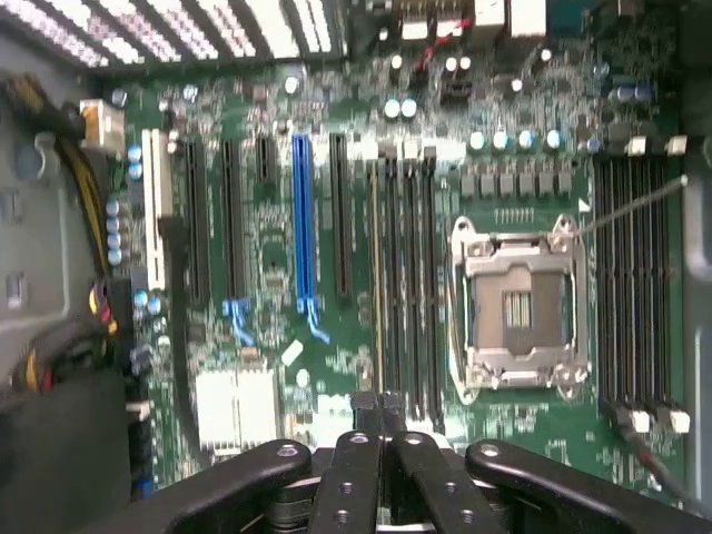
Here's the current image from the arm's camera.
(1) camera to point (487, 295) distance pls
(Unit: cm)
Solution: approx. 24.2 cm
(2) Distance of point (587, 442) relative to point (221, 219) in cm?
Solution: approx. 24.2 cm
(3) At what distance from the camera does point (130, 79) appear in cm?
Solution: approx. 25.2 cm
